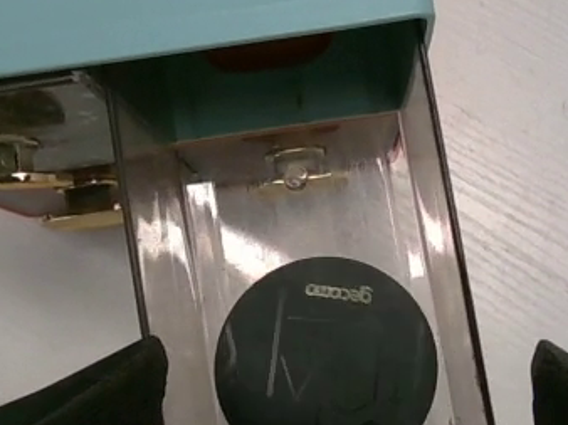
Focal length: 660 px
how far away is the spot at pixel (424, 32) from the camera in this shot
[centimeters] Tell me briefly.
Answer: Along the camera's viewing axis, the spot at pixel (424, 32) is 16.1 cm out.
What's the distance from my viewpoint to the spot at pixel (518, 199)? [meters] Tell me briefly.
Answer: The z-distance from the camera to the spot at pixel (518, 199) is 0.290 m.
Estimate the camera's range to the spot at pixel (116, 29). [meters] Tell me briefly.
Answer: Relative to the camera, the spot at pixel (116, 29) sits at a depth of 0.162 m.
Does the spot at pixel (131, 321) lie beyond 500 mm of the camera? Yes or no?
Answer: No.
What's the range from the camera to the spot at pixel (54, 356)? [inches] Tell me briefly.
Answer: Measured from the camera, the spot at pixel (54, 356) is 11.8 in away.
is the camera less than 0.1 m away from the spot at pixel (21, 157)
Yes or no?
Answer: No.
